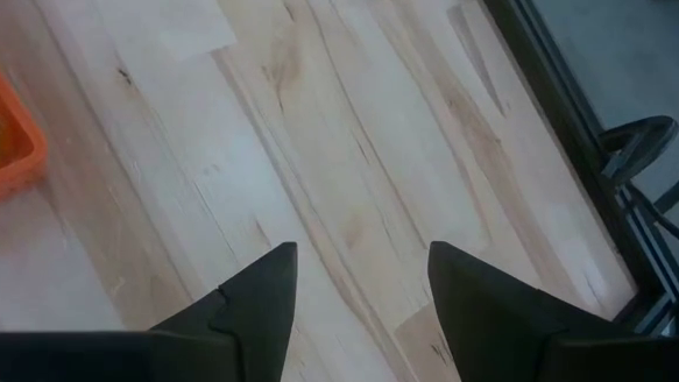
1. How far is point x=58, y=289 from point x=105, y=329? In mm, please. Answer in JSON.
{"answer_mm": 31}
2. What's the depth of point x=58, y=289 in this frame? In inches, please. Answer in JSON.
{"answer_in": 7.3}
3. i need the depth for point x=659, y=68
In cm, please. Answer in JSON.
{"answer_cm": 190.3}
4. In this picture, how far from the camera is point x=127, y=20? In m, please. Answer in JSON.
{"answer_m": 0.223}
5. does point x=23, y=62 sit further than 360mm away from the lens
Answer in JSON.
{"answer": false}
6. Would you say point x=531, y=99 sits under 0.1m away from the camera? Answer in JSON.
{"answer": false}
